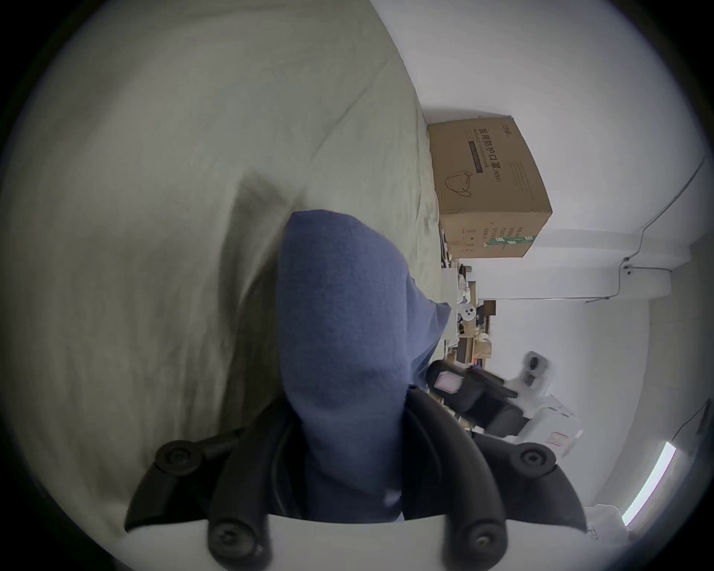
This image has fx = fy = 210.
Figure out whether the point at column 506, row 294 or the brown cardboard box at column 491, row 185 is nearer the camera.
the brown cardboard box at column 491, row 185
Looking at this photo, what's the depth of the point at column 537, row 287?
approx. 240.9cm
How do the point at column 514, row 397 and the point at column 436, row 122 compare, which is closer to the camera?
the point at column 514, row 397
So how much further back is the point at column 474, row 200 than the point at column 285, row 202, then?
approx. 63.3cm
How far off is the point at column 461, row 203 from whoever took this picture?
approx. 73.8cm
How far does the brown cardboard box at column 491, row 185 sit from the point at column 436, row 122?
approx. 51.6cm
